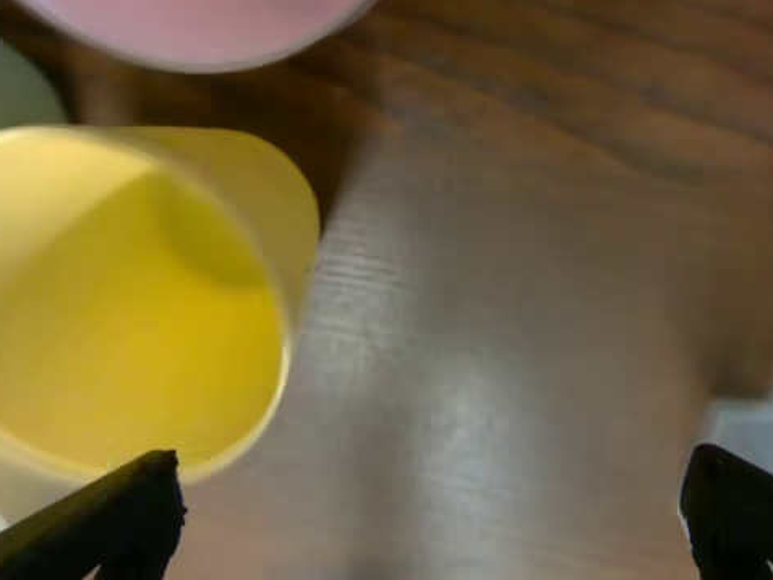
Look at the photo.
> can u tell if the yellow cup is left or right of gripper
Left.
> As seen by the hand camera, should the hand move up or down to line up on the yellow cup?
Up.
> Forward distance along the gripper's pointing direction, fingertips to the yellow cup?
About 6.5 cm.
